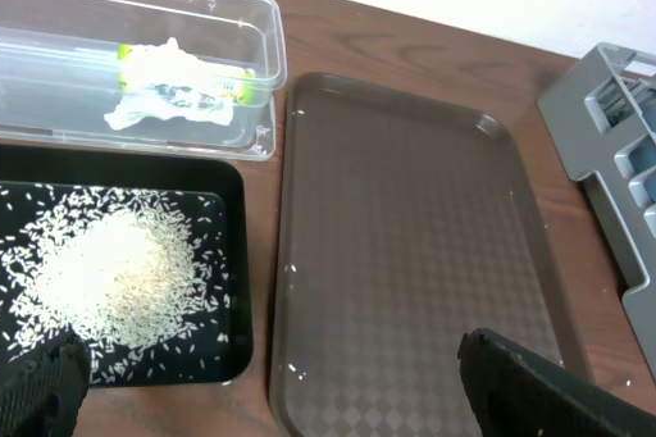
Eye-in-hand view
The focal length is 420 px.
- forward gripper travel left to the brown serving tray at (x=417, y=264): 0.273 m
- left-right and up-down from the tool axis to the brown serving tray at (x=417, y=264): 0.144 m to the right, 0.159 m down
